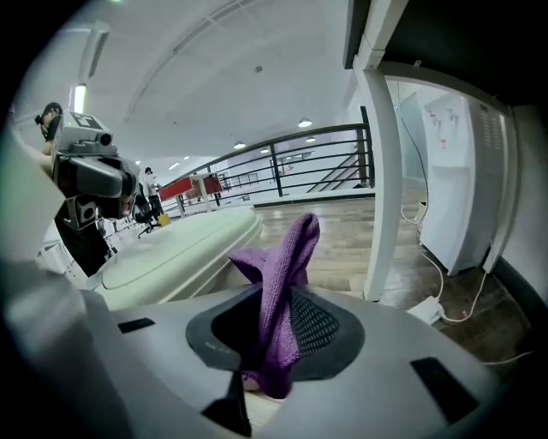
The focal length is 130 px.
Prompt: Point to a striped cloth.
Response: I can't see the striped cloth here.

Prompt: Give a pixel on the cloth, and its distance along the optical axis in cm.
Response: 288,274, 9.9cm

